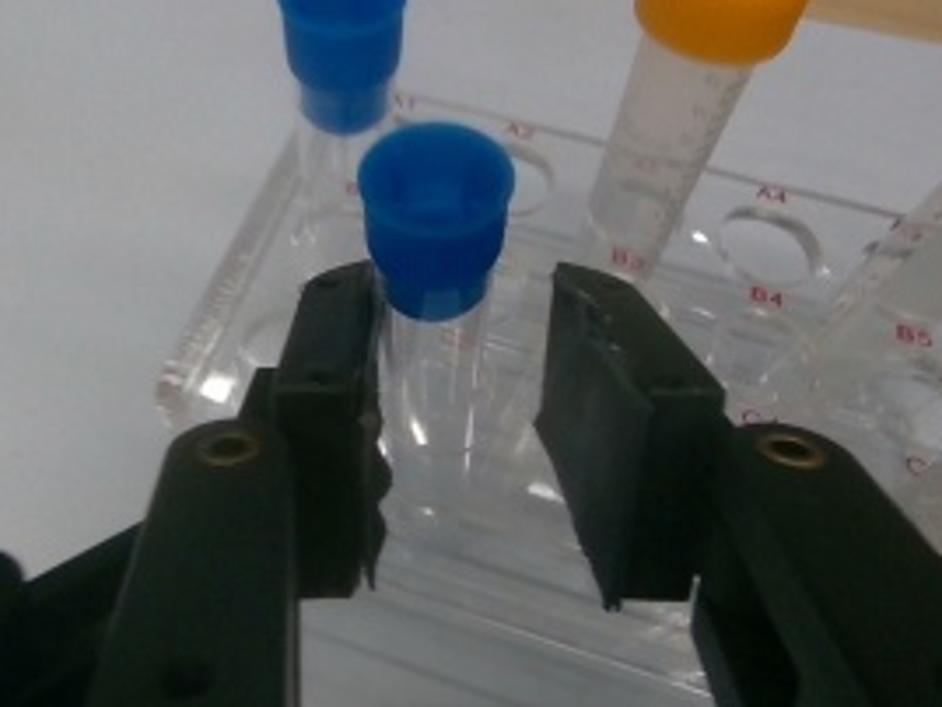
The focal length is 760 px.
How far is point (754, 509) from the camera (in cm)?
6.2
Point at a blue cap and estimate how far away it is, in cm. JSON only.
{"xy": [435, 169], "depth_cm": 7.8}
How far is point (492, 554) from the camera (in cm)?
16.8
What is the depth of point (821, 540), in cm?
5.7
